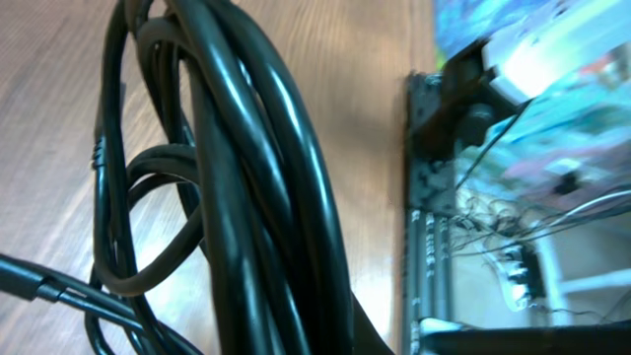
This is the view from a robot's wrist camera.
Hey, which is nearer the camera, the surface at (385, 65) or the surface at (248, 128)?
the surface at (248, 128)
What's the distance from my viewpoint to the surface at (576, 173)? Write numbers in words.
one hundred thirty-four centimetres
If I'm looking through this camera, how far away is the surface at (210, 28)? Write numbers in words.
seven centimetres
